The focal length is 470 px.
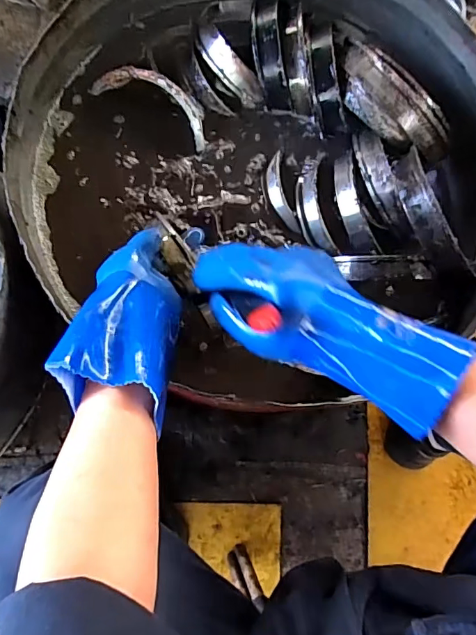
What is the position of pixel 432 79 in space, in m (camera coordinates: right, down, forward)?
(0.277, -0.338, 0.662)

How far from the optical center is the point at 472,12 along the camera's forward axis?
101.2 cm

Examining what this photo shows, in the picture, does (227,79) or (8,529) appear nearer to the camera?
(8,529)

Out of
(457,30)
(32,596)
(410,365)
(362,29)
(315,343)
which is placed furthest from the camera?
(362,29)

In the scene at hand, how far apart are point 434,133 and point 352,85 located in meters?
0.117

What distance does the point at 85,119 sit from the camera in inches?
23.59

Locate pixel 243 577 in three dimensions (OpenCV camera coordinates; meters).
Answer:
(0.008, 0.398, 0.713)

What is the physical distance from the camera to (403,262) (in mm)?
530

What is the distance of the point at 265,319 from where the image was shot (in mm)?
346

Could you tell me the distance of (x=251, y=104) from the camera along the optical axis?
61.2 centimetres

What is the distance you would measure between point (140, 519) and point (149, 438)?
0.062 metres

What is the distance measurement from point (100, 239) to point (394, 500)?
684 millimetres

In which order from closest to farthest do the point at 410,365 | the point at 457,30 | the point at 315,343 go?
1. the point at 410,365
2. the point at 315,343
3. the point at 457,30

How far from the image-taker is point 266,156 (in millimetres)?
604

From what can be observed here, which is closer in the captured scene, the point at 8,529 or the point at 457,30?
the point at 8,529

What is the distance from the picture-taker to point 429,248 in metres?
0.524

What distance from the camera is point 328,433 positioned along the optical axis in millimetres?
862

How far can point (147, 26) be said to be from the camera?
2.040 feet

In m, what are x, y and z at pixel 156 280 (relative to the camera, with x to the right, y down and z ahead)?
(-0.076, -0.035, 0.438)

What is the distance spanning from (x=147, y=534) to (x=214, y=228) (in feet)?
1.226

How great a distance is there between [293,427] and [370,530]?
22.8 cm

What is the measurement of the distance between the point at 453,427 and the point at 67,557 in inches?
10.67

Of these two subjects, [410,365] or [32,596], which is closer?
[32,596]
